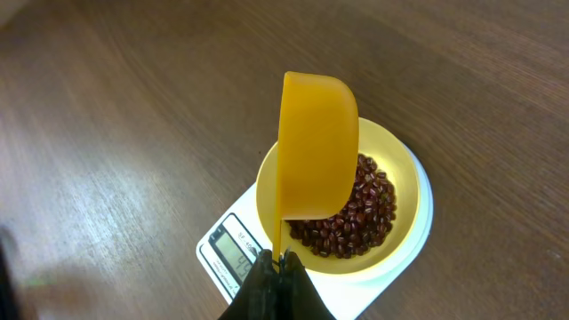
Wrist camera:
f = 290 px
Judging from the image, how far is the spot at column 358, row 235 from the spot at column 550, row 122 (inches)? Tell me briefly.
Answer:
Estimated: 8.2 inches.
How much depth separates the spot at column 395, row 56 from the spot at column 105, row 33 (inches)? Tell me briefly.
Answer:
By about 7.4 inches.
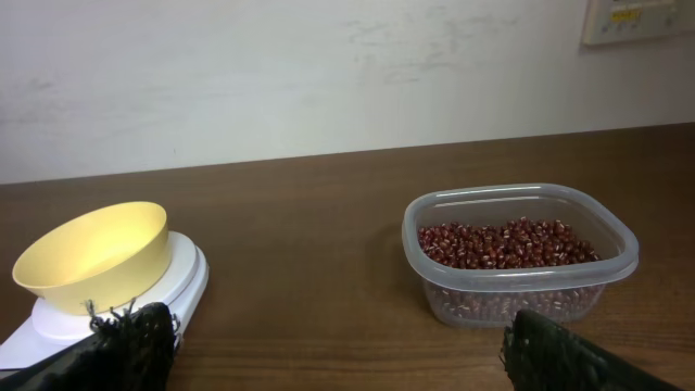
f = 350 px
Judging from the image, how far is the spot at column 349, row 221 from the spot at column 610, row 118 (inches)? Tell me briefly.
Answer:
Estimated: 19.0 inches.
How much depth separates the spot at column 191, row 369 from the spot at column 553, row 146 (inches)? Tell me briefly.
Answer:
By about 10.8 inches.
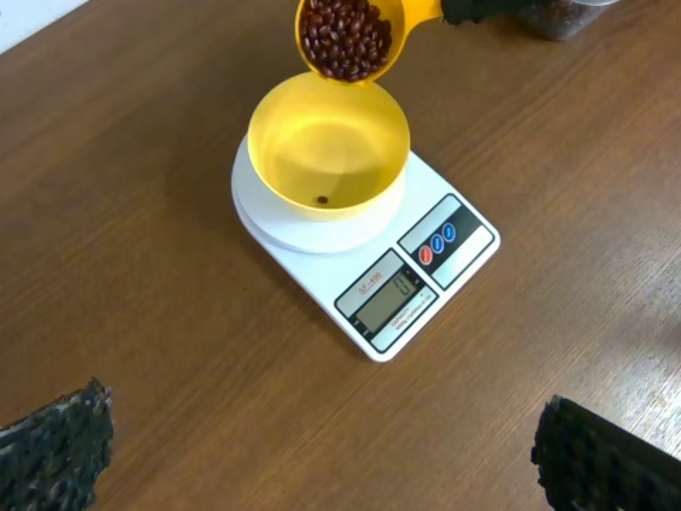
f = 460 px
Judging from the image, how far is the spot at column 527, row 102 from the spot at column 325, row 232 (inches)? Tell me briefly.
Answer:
Estimated: 10.1 inches.
